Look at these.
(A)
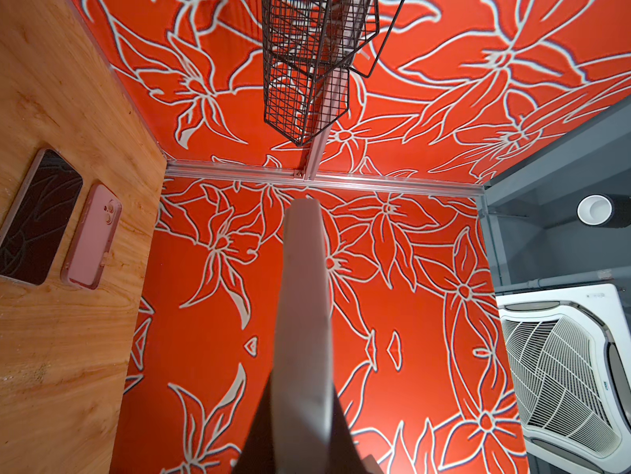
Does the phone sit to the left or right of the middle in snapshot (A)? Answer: Left.
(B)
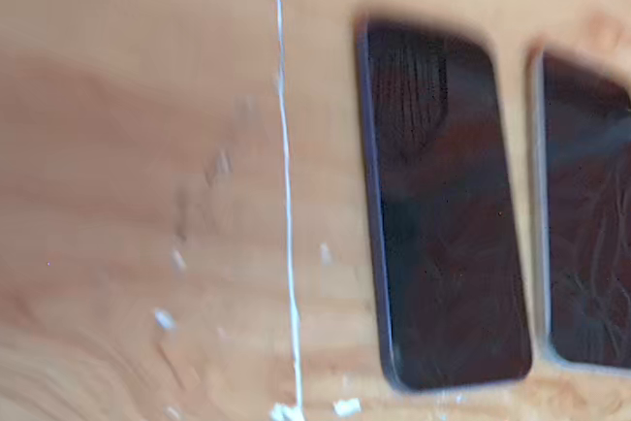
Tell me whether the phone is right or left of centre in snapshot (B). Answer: Right.
